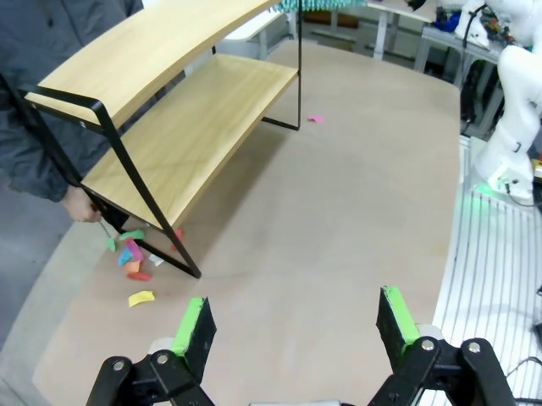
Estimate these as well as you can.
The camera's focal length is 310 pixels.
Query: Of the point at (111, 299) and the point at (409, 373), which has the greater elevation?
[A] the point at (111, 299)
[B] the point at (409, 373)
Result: [B]
